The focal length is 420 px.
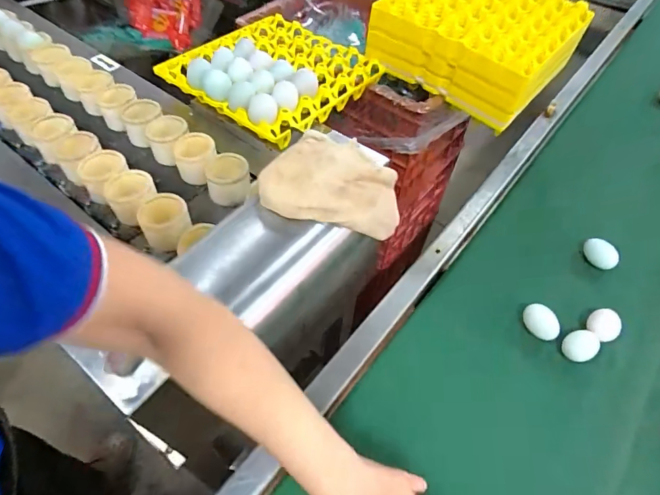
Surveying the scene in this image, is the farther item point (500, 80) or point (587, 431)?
point (500, 80)

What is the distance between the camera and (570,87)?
40.44 inches

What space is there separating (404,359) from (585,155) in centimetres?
61.6

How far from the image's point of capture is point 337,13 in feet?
3.151

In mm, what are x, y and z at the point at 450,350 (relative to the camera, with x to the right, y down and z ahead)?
(183, 157, 641)

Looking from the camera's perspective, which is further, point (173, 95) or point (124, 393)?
point (173, 95)

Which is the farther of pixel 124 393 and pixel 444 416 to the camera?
pixel 444 416

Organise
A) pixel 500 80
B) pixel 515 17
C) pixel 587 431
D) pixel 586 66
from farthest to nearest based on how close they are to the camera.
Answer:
pixel 586 66, pixel 515 17, pixel 500 80, pixel 587 431

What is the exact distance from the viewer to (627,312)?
670 millimetres

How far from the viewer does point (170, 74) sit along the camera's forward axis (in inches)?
27.87

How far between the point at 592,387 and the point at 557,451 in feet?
0.364

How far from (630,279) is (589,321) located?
0.474ft

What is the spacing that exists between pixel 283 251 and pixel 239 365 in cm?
17.8

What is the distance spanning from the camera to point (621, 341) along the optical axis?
25.33 inches

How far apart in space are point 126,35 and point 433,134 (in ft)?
4.523

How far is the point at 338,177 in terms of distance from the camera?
0.518 metres

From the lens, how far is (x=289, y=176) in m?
0.501

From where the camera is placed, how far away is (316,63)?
30.03 inches

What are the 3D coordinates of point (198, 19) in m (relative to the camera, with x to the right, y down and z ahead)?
(-0.526, -0.910, 1.683)

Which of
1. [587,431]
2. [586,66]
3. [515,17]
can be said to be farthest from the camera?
[586,66]

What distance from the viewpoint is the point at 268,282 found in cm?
48.4

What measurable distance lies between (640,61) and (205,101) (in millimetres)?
1127

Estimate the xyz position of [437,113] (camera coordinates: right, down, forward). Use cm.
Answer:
(19.1, -23.8, 75.1)
